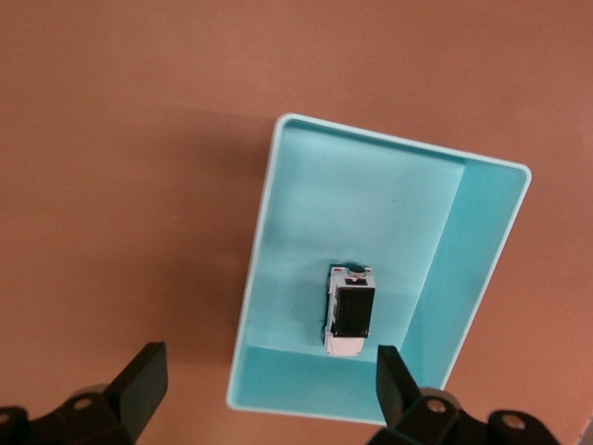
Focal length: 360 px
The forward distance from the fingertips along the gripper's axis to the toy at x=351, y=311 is 24.9 centimeters.
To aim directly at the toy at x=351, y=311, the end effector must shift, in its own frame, down.
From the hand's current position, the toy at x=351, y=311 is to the right.
